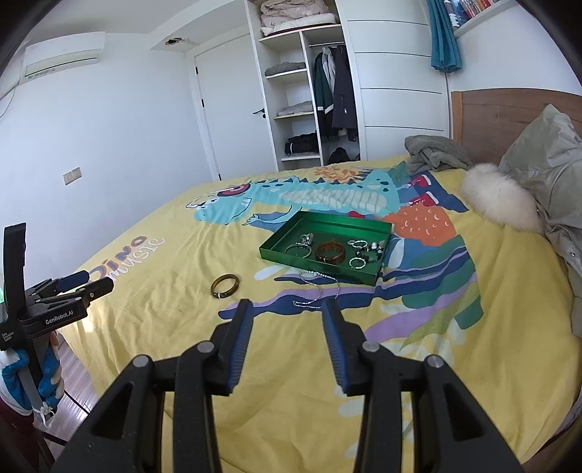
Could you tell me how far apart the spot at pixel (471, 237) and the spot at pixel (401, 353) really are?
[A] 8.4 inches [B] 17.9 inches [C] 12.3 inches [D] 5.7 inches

[C]

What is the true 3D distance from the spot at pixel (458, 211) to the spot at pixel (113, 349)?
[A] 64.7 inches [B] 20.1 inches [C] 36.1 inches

[C]

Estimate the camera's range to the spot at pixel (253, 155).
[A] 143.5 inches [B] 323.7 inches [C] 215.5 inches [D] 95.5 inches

[D]

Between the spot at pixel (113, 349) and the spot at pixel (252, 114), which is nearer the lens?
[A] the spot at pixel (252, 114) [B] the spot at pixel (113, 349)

[B]

